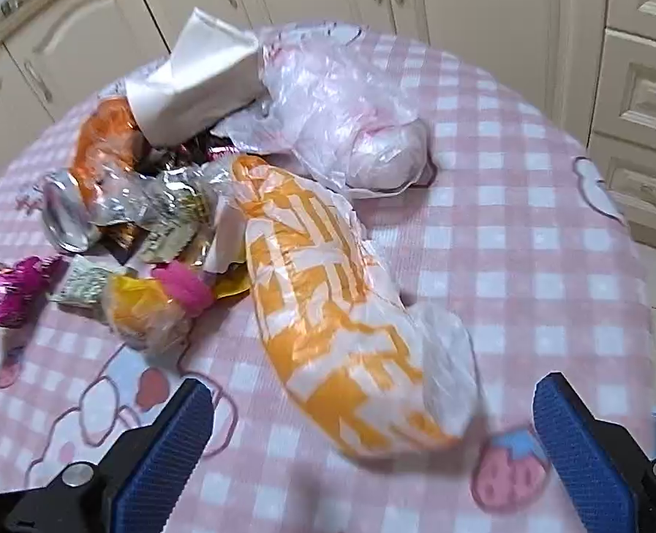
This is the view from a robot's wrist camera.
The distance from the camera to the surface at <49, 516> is 60 mm.
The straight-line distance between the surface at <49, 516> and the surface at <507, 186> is 212 mm.
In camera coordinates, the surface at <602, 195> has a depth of 185 mm.
